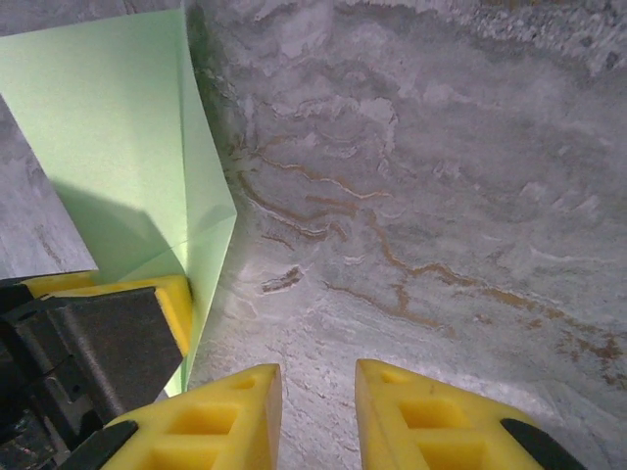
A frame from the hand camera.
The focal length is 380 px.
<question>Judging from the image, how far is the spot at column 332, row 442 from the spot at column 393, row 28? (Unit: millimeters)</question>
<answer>Approximately 144 mm</answer>
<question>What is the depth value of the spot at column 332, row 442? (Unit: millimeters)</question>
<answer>Approximately 144 mm</answer>
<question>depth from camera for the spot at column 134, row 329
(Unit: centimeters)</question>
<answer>Approximately 14.8 cm</answer>
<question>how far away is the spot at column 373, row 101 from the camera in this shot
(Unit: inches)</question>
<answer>Approximately 4.7 in</answer>
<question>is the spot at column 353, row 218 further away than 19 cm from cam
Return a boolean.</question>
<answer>False</answer>
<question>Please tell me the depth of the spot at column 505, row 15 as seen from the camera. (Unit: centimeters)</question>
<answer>Approximately 9.3 cm</answer>
